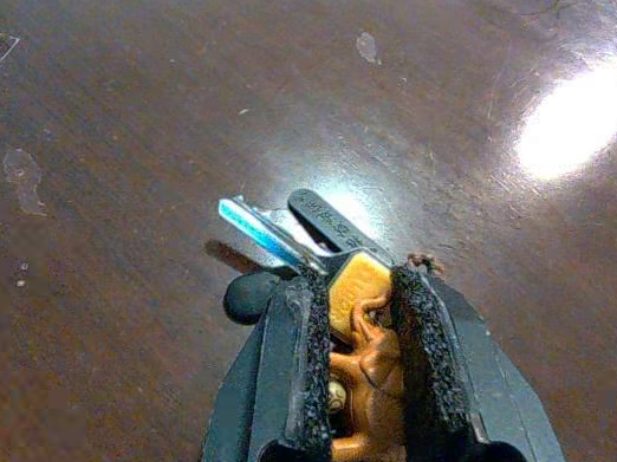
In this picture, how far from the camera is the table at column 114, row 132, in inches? 5.6
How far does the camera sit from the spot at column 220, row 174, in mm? 140
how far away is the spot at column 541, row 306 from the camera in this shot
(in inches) 5.2
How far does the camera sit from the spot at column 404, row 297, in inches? 3.8
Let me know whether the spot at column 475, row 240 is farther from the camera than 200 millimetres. No.
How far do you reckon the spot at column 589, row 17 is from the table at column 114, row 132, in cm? 21.1
